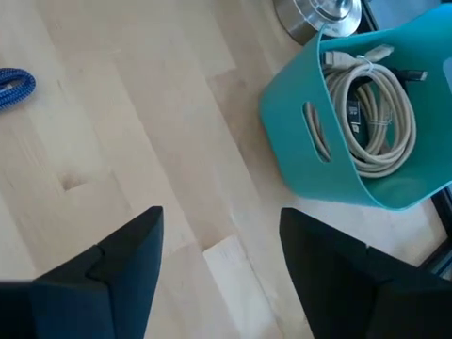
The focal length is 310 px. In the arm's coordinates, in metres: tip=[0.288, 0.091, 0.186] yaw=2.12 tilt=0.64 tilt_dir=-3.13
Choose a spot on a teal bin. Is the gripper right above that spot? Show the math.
Teal bin: at (435, 42)
Going straight down, the gripper lands at: (132, 221)
Error right in the image ≈ 0.363 m
Error up in the image ≈ 0.228 m
Image right, in the arm's axes = (cos(yaw), sin(yaw)) = (cos(2.12), sin(2.12)) = (-0.522, 0.853)
Image up, in the arm's axes = (-sin(yaw), cos(yaw)) = (-0.853, -0.522)
Move = error right × image right + error up × image up = 0.363 × (-0.522, 0.853) + 0.228 × (-0.853, -0.522) = (-0.384, 0.191) m
Target = tip + move = (0.288, 0.091) + (-0.384, 0.191) = (-0.096, 0.282) m
Distance to move = √((-0.384)² + 0.191²) = 0.429 m
Lined up (within 0.02 m)? 0.429 ≥ 0.02, so no
